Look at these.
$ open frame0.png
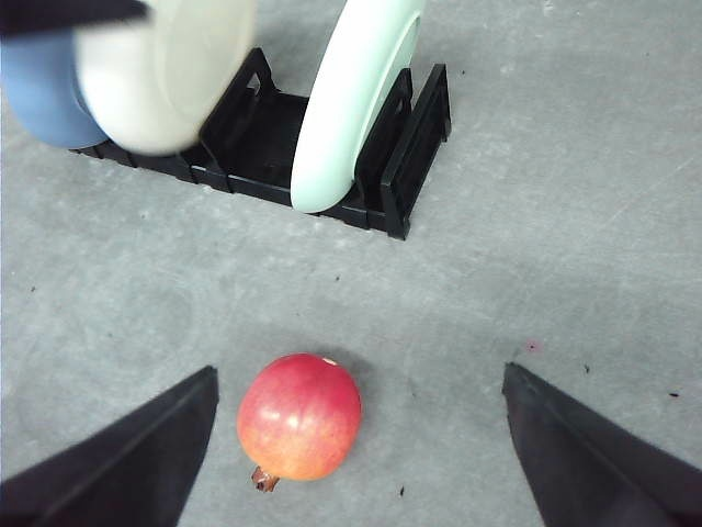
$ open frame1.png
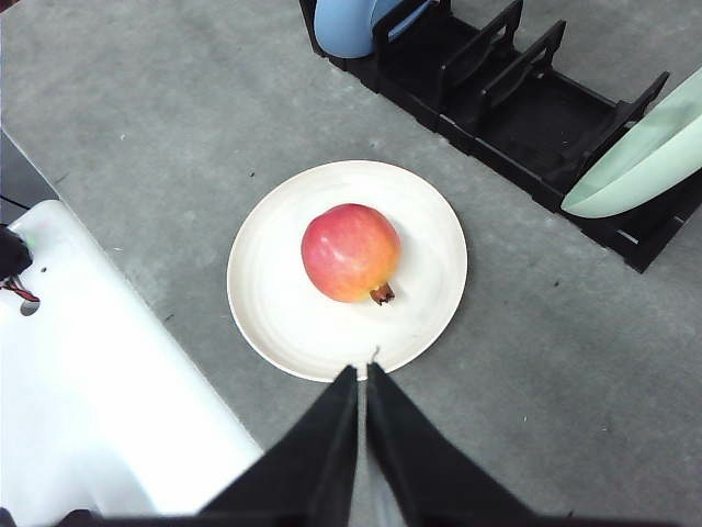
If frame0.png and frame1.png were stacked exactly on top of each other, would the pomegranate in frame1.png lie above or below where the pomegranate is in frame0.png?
above
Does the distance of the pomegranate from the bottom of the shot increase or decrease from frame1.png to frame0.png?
decrease
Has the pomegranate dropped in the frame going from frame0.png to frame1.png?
no
